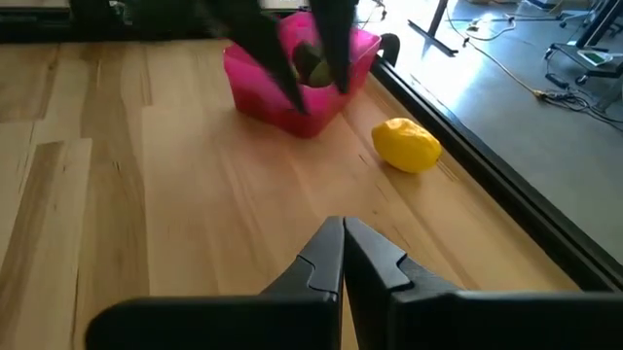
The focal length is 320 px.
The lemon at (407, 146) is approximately 4.5 cm in width.
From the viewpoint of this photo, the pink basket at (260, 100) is 34.1 cm away.
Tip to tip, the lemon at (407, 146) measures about 6.8 cm.
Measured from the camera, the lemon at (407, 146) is 30.5 cm away.
